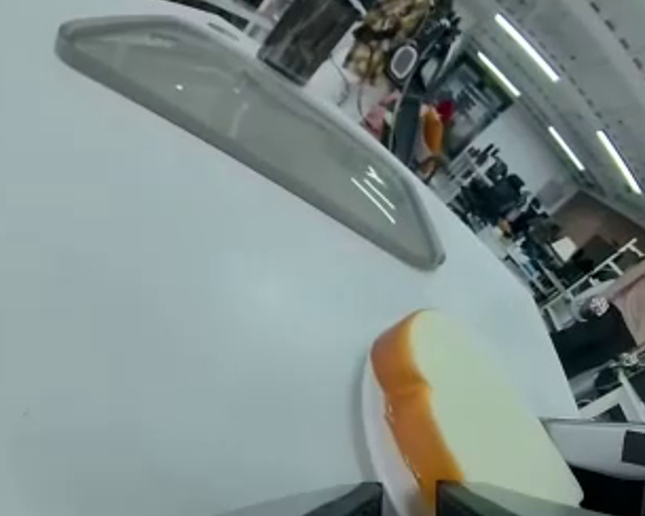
The estimated depth of pixel (x=553, y=117) from the camera is 4122 mm.
The camera sees pixel (x=311, y=362) at a depth of 131 mm.
From the viewpoint of this photo, pixel (x=146, y=286) is 115 mm away.
Between pixel (x=146, y=286) and pixel (x=633, y=127), the distance is 4991 mm.
In camera coordinates, pixel (x=633, y=127) has a depth of 2801 mm.
The camera is separated from pixel (x=415, y=233) by 314 mm.
Of the two, pixel (x=172, y=157) and pixel (x=565, y=174), the one nearest the camera is pixel (x=172, y=157).
In the real scene, pixel (x=553, y=117) and pixel (x=415, y=233) are separated by 5585 mm, point to point.
